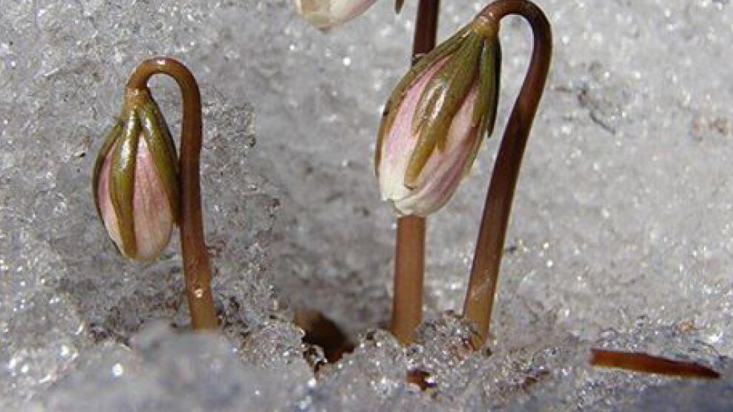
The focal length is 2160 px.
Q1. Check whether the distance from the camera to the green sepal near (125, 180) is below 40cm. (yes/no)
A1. Yes

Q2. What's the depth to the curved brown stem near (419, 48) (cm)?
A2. 19.4cm

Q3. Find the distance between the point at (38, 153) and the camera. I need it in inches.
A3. 7.3in

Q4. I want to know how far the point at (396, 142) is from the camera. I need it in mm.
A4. 182mm

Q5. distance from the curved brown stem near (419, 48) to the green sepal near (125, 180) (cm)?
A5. 3.2cm

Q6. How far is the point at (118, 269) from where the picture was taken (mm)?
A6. 193mm

